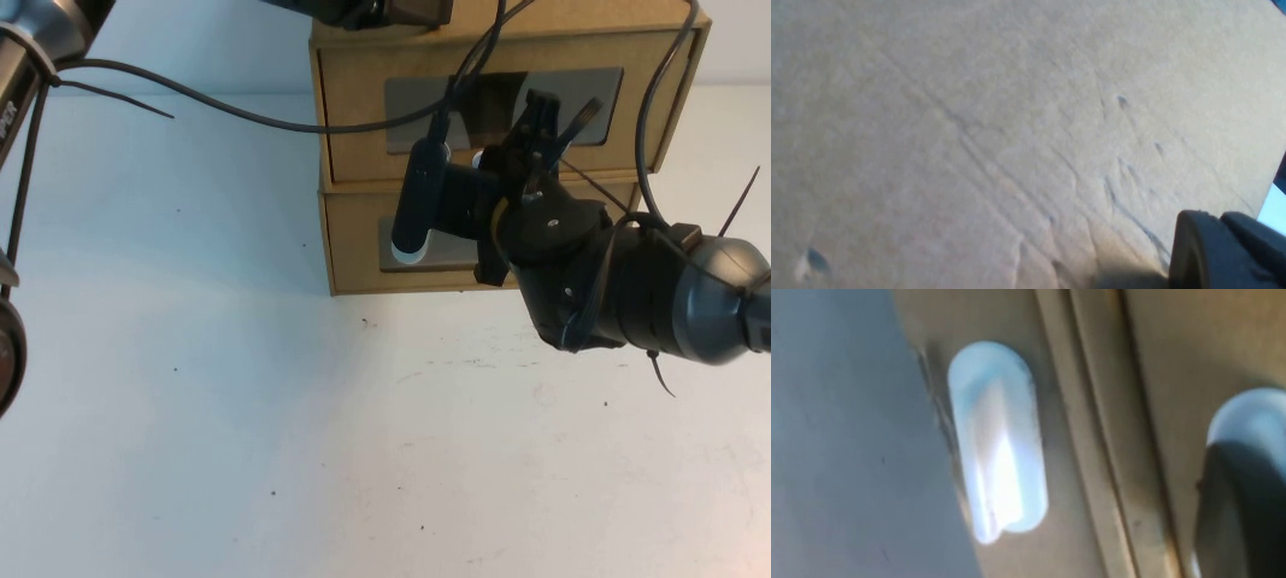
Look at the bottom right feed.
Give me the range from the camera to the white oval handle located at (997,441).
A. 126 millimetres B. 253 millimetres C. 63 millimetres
A. 126 millimetres

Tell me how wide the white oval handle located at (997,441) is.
14 millimetres.

